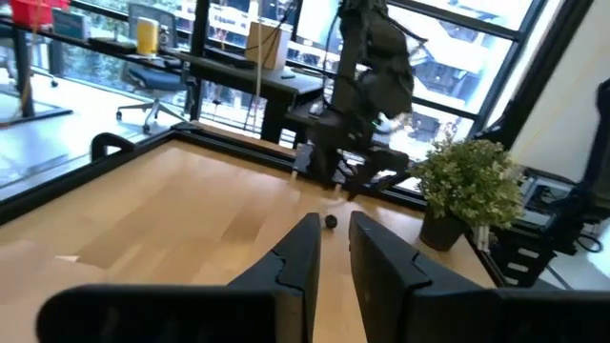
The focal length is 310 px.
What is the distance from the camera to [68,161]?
2.034 meters

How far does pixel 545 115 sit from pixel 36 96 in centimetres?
472.8

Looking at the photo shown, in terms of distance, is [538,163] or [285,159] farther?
[538,163]

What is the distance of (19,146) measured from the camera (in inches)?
80.01

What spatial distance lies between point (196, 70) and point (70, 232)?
2.637 ft

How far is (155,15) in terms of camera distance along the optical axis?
109.88 inches

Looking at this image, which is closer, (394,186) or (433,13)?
(394,186)

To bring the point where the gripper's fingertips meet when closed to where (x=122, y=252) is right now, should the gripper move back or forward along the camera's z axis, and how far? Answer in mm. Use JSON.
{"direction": "forward", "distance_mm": 278}

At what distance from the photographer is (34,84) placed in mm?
3037

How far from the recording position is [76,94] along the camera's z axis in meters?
3.111

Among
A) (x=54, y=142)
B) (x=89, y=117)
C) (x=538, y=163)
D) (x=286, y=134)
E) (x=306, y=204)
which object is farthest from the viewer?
(x=538, y=163)

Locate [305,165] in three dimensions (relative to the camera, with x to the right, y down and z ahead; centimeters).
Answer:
(-0.6, -2.3, 75.8)

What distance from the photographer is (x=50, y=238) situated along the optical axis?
0.377 m

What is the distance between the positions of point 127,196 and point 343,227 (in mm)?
379

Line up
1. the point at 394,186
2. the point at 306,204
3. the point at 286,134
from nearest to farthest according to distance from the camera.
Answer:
the point at 306,204, the point at 394,186, the point at 286,134

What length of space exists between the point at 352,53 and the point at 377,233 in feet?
1.452

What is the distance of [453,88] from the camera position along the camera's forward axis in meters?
3.264

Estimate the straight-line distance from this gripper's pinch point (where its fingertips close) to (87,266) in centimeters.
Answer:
35.0

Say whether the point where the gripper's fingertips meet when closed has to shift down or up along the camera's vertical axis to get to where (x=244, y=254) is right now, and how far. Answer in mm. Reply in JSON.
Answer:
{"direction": "down", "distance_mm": 97}

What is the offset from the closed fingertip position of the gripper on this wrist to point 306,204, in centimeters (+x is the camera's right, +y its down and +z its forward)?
(-1.3, 4.2, 52.7)

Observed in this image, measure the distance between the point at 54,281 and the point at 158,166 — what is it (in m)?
0.332

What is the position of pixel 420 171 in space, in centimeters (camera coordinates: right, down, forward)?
(21.0, -0.7, 57.5)

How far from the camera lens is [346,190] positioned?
0.746m

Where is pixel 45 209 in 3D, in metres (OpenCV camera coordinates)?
(-0.362, 0.048, 0.421)

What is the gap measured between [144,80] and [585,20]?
10.017 feet

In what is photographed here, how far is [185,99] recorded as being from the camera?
10.277 ft
